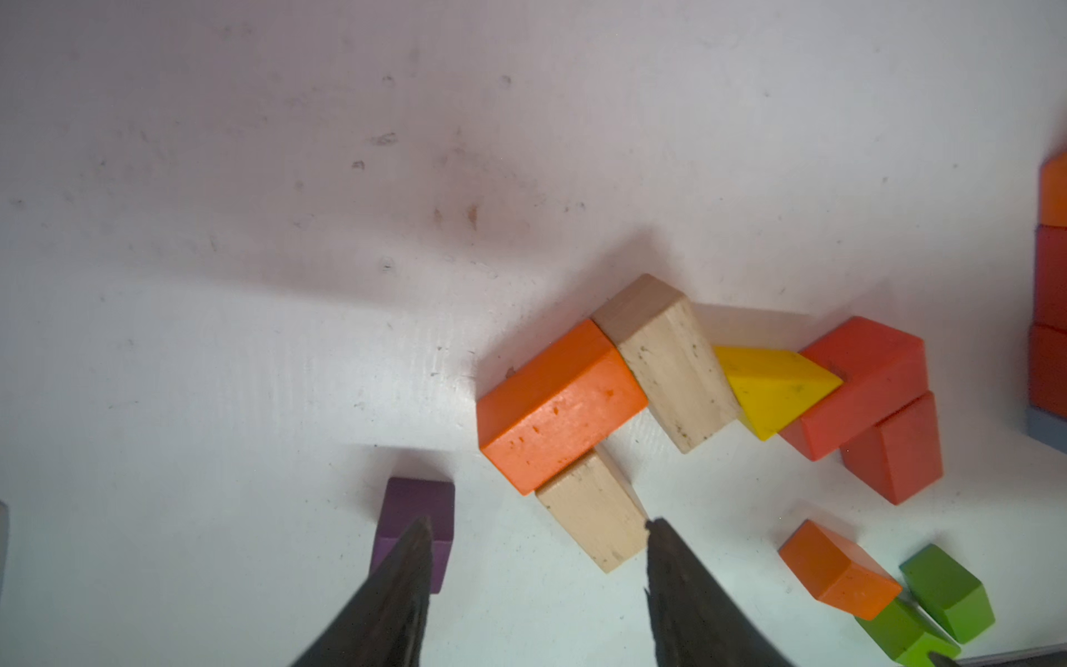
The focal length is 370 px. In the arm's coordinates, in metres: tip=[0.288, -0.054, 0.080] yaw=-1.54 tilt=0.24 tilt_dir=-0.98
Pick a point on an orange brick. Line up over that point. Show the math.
Orange brick: at (546, 415)
Where the gripper would land: (511, 437)
Error right in the picture: about 0.013 m
Error up in the picture: about 0.008 m
Picture right, in the arm's axes = (cos(yaw), sin(yaw)) = (cos(-1.54), sin(-1.54)) = (0.031, -1.000)
Picture up, in the arm's axes = (-sin(yaw), cos(yaw)) = (1.000, 0.031)
Move = error right * picture right + error up * picture up = 0.013 * (0.031, -1.000) + 0.008 * (1.000, 0.031) = (0.008, -0.013) m
Goal = tip + move = (0.288, -0.054) + (0.008, -0.013) = (0.296, -0.067) m
Distance to move = sqrt(0.008^2 + (-0.013)^2) = 0.015 m
Lined up already (within 0.02 m)? 0.015 < 0.02, so yes
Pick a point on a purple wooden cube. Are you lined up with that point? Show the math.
Purple wooden cube: at (417, 498)
Where the gripper would land: (511, 437)
Error right in the picture: about -0.038 m
Error up in the picture: about -0.037 m
Picture right, in the arm's axes = (cos(yaw), sin(yaw)) = (cos(-1.54), sin(-1.54)) = (0.031, -1.000)
Picture up, in the arm's axes = (-sin(yaw), cos(yaw)) = (1.000, 0.031)
Move = error right * picture right + error up * picture up = -0.038 * (0.031, -1.000) + (-0.037) * (1.000, 0.031) = (-0.038, 0.037) m
Goal = tip + move = (0.288, -0.054) + (-0.038, 0.037) = (0.250, -0.017) m
Distance to move = sqrt((-0.038)^2 + 0.037^2) = 0.053 m
Lined up (within 0.02 m)? 0.053 >= 0.02, so no
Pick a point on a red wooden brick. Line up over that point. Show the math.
Red wooden brick: at (895, 454)
Where the gripper would land: (511, 437)
Error right in the picture: about 0.183 m
Error up in the picture: about -0.034 m
Picture right, in the arm's axes = (cos(yaw), sin(yaw)) = (cos(-1.54), sin(-1.54)) = (0.031, -1.000)
Picture up, in the arm's axes = (-sin(yaw), cos(yaw)) = (1.000, 0.031)
Move = error right * picture right + error up * picture up = 0.183 * (0.031, -1.000) + (-0.034) * (1.000, 0.031) = (-0.028, -0.184) m
Goal = tip + move = (0.288, -0.054) + (-0.028, -0.184) = (0.260, -0.238) m
Distance to move = sqrt((-0.028)^2 + (-0.184)^2) = 0.186 m
Lined up already (within 0.02 m)? 0.186 >= 0.02, so no
